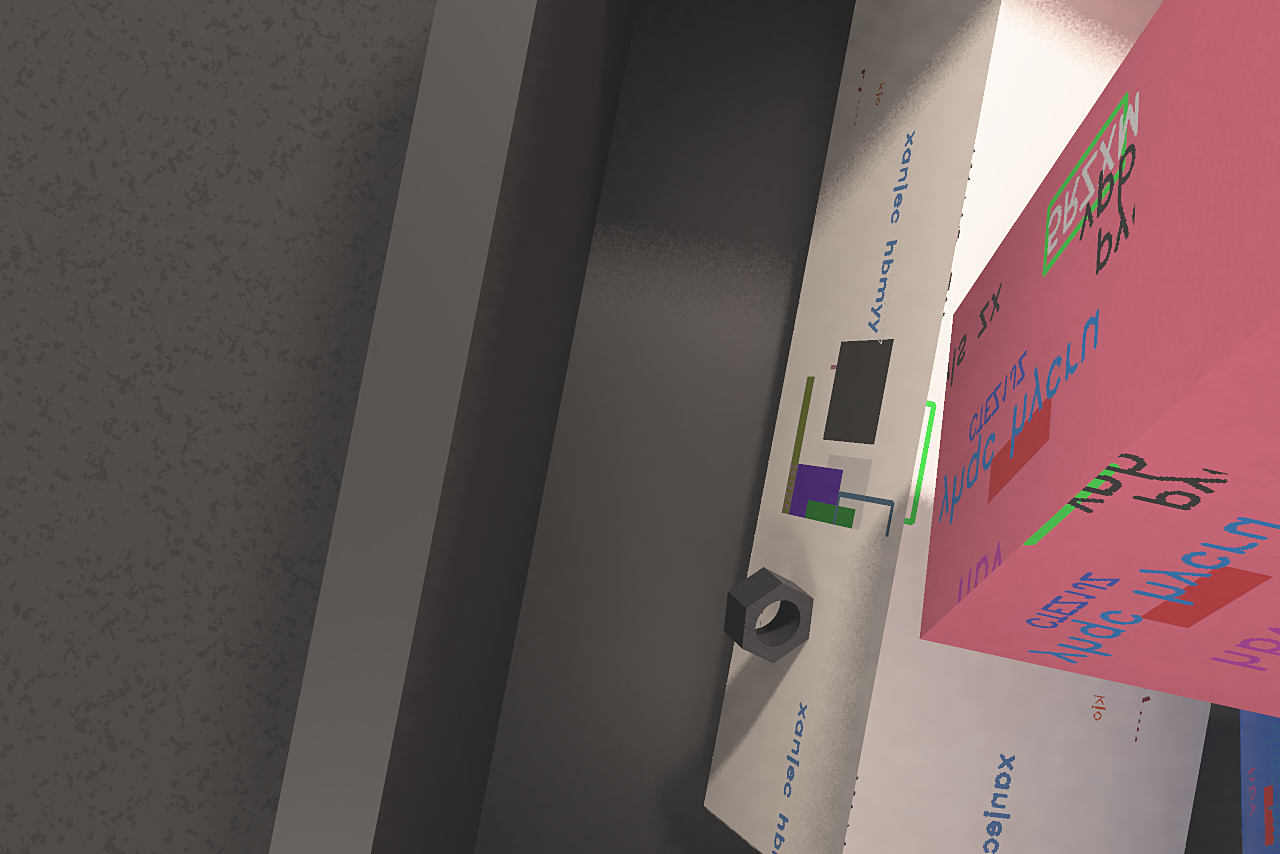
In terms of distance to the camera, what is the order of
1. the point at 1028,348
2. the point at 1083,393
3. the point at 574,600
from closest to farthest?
the point at 1083,393 → the point at 1028,348 → the point at 574,600

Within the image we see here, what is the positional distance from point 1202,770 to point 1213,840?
0.02m

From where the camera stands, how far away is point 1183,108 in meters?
0.16

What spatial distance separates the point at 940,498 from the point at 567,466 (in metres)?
0.16

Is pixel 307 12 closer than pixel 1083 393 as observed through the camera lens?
No

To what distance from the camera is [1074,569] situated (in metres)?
0.18

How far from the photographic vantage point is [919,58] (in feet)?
1.00

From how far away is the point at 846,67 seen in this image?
1.119ft

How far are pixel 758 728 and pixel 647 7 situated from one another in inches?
7.25

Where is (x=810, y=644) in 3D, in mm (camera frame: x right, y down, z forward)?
(36, 46, 302)

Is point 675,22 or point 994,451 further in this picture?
point 675,22

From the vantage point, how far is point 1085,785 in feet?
0.95

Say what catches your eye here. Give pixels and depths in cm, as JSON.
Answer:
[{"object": "nut", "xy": [780, 627], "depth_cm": 30.5}]

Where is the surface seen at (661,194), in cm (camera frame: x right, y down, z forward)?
(0.6, -6.0, 36.9)

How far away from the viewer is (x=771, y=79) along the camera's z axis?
0.37 m

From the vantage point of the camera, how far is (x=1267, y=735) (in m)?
0.26

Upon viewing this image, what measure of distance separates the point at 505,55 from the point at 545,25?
0.02 metres

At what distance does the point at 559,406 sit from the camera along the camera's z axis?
366mm
